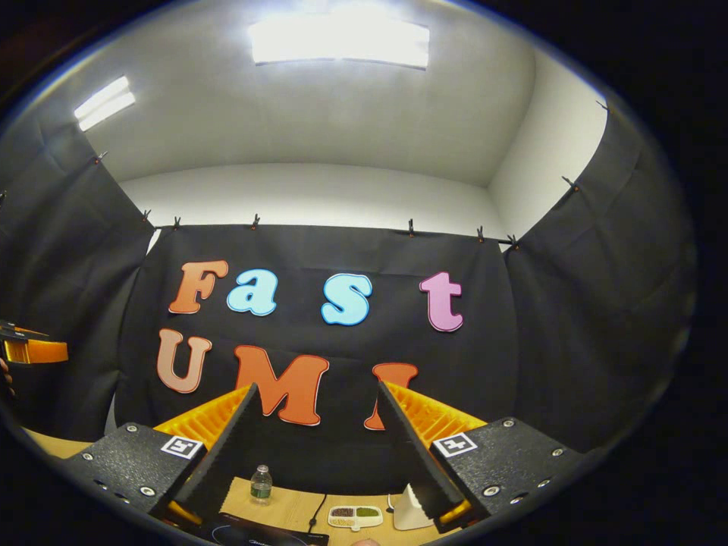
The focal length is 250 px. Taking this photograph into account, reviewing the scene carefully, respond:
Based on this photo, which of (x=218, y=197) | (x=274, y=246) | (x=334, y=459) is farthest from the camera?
(x=218, y=197)

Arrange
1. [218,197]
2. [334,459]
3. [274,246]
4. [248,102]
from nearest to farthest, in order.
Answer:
1. [334,459]
2. [274,246]
3. [248,102]
4. [218,197]

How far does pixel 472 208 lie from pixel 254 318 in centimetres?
215.5

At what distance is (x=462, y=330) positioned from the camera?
2.735 ft

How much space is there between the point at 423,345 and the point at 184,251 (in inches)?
44.56

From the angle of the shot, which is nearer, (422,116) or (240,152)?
(422,116)

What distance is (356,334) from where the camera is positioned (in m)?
0.798

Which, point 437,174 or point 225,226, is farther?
point 437,174

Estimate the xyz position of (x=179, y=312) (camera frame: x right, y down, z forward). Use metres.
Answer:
(-0.732, 0.184, 0.754)

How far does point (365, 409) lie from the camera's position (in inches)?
27.59

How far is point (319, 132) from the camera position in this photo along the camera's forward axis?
73.04 inches

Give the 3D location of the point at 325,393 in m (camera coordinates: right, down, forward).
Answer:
(-0.110, 0.458, 0.710)

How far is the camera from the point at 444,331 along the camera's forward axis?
826mm

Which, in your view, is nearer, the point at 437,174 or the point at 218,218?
the point at 218,218

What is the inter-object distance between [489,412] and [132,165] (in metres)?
4.030

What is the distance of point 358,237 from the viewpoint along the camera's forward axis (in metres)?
1.019

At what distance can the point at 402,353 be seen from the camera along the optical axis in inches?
30.69

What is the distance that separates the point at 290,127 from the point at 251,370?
2195mm

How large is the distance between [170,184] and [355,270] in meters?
2.611

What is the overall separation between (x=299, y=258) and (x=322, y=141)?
1706mm

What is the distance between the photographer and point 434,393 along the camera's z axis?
2.362 ft

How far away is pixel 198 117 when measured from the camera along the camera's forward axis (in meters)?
1.367

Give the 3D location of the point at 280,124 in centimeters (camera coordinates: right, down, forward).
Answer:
(-66.7, -154.6, 171.6)
